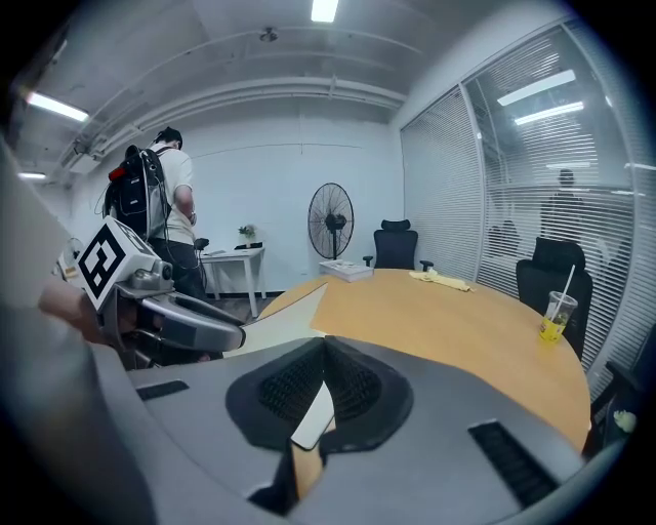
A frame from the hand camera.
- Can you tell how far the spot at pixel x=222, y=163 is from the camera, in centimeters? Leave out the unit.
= 167.7
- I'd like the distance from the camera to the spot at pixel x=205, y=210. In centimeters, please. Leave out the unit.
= 175.3
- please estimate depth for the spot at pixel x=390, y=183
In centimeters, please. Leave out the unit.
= 199.8
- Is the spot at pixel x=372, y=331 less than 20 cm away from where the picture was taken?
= No.
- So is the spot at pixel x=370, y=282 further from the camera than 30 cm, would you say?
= Yes.
